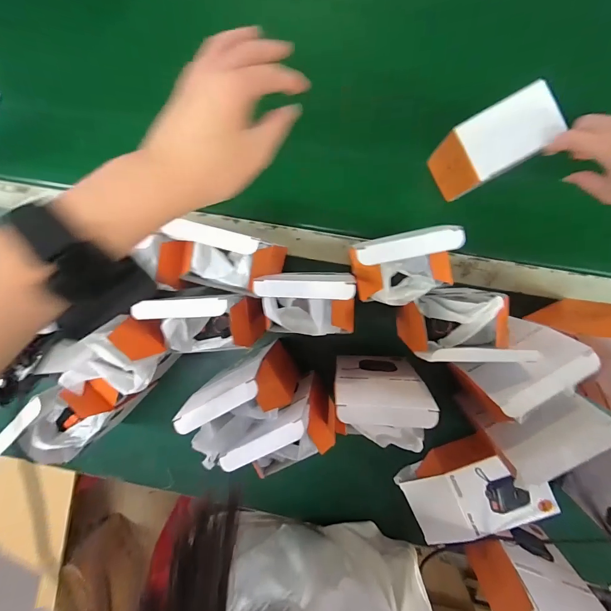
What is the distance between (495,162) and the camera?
1.178 ft

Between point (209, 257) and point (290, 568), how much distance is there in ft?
1.26

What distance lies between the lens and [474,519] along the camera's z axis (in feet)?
1.47

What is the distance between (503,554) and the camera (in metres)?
0.42

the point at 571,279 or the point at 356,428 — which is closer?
the point at 356,428

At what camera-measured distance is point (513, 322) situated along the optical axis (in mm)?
408

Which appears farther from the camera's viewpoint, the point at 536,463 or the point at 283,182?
the point at 283,182

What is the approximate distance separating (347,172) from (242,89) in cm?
38.1

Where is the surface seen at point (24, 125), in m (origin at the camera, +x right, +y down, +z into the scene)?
(-0.453, -0.291, 0.559)

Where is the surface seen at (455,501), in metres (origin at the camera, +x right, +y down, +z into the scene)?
(0.191, 0.250, 0.446)

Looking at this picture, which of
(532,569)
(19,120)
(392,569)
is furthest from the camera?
(19,120)

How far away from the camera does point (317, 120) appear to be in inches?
21.79

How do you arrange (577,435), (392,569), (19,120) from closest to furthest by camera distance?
(577,435) → (392,569) → (19,120)

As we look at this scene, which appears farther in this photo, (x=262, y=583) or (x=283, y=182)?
(x=283, y=182)

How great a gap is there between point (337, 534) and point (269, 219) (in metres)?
0.49

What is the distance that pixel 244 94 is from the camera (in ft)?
0.71

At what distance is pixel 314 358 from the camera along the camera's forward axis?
1.706 feet

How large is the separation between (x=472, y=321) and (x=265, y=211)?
36.8cm

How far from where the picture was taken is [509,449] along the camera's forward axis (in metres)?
0.35

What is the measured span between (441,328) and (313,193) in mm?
322

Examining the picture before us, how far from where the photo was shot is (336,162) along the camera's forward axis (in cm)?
57.0

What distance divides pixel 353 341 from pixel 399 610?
0.32 m

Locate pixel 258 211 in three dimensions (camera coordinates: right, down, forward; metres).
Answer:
(-0.078, -0.155, 0.575)
